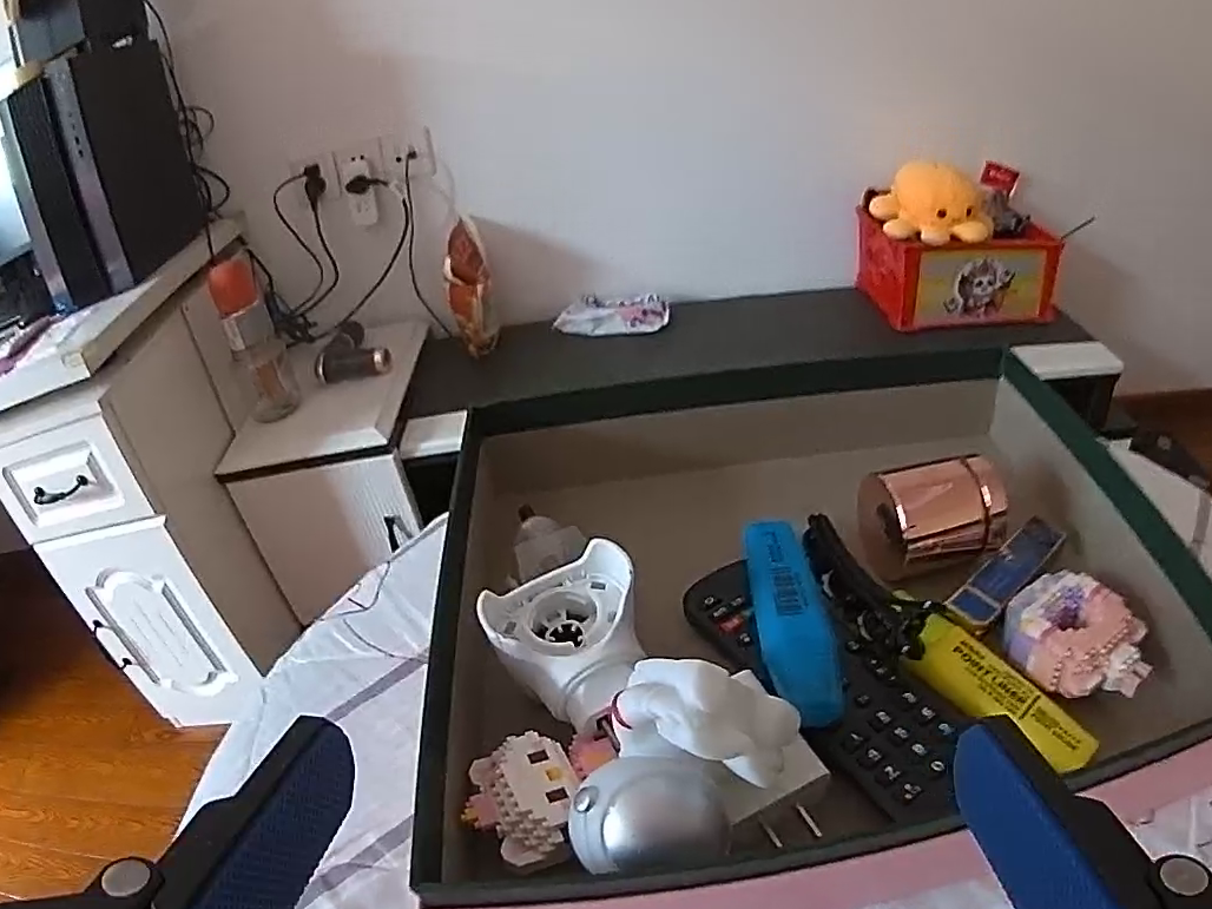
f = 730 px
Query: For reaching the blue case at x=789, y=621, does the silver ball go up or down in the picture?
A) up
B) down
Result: A
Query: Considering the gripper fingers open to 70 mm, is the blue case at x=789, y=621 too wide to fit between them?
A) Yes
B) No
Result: B
